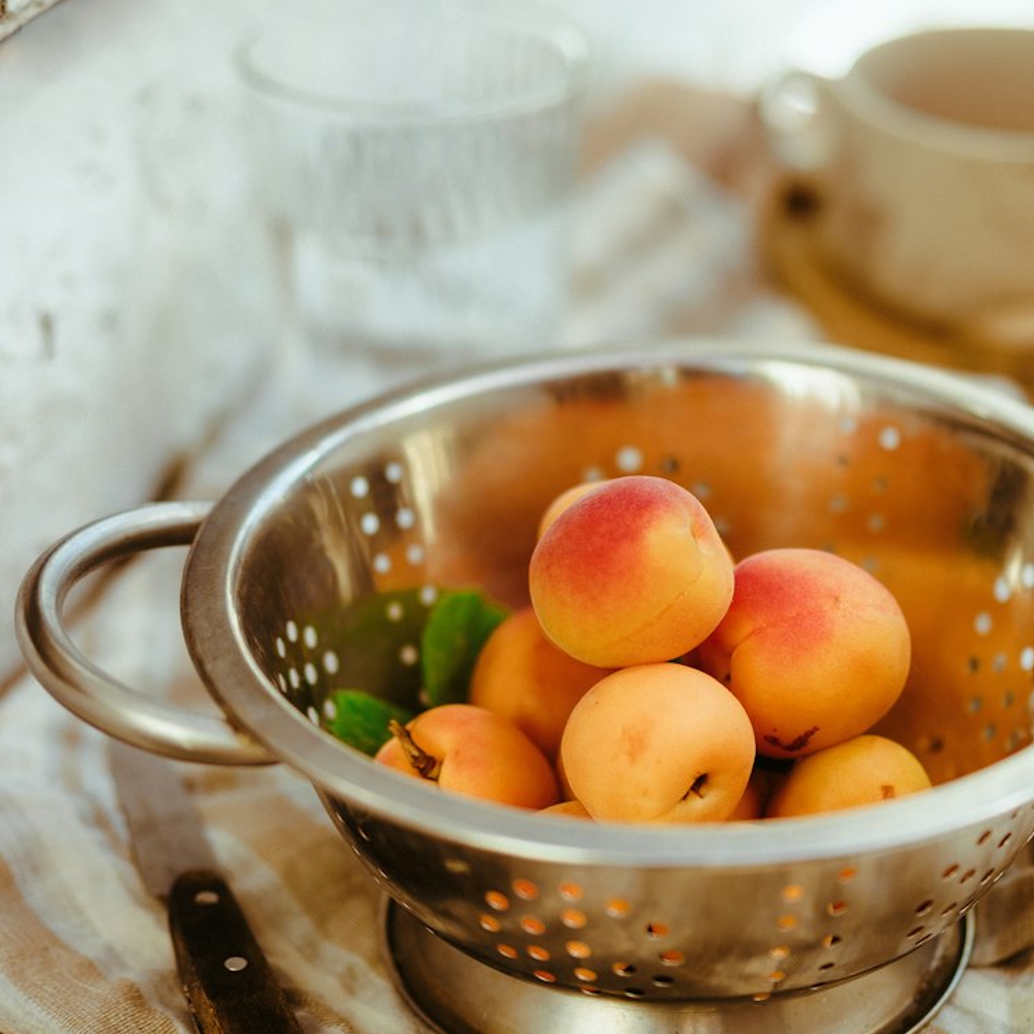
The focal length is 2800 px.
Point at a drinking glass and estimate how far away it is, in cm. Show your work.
Pixel: (416, 183)
Edge pixels: (395, 382), (437, 14)
Size in the image = sqrt((437 - 395)^2 + (382 - 14)^2) = 370 px
Actual size ≈ 10.9 cm
Depth = focal length * actual size / size in the image = 2800 * 10.9 / 370 = 82.5 cm
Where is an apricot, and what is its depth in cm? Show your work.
Pixel: (807, 650)
Edge pixels: (774, 551), (840, 741)
Size in the image = sqrt((840 - 774)^2 + (741 - 551)^2) = 201 px
Actual size ≈ 4.4 cm
Depth = focal length * actual size / size in the image = 2800 * 4.4 / 201 = 61.3 cm
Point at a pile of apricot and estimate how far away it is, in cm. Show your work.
Pixel: (676, 675)
Edge pixels: (395, 729), (906, 671)
Size in the image = sqrt((906 - 395)^2 + (729 - 671)^2) = 514 px
Actual size ≈ 11.2 cm
Depth = focal length * actual size / size in the image = 2800 * 11.2 / 514 = 61.0 cm
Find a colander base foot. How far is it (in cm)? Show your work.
Pixel: (669, 1026)
Edge pixels: (417, 1014), (925, 1022)
Size in the image = sqrt((925 - 417)^2 + (1022 - 1014)^2) = 508 px
Actual size ≈ 10.9 cm
Depth = focal length * actual size / size in the image = 2800 * 10.9 / 508 = 60.1 cm
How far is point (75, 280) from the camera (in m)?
0.750
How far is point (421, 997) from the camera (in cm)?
62.6
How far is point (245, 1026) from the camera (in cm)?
60.1
